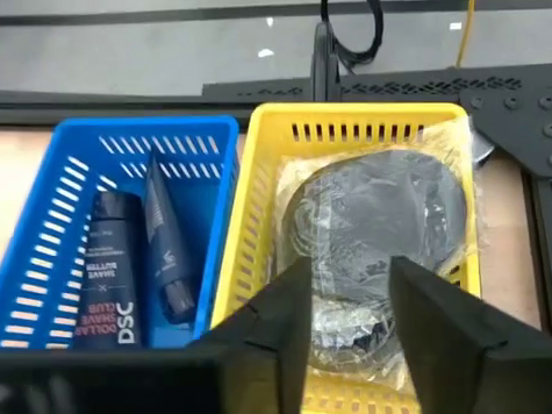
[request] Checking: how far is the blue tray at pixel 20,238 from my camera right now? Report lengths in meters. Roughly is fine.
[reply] I'd estimate 0.20 m.
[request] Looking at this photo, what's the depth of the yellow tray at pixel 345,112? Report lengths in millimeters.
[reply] Roughly 205 mm.
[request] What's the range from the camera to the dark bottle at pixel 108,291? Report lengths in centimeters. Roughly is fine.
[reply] Looks like 22 cm.
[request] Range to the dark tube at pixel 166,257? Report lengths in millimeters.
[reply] Around 209 mm.
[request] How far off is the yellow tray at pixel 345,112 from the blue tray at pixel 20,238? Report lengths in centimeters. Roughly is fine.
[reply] Around 19 cm.
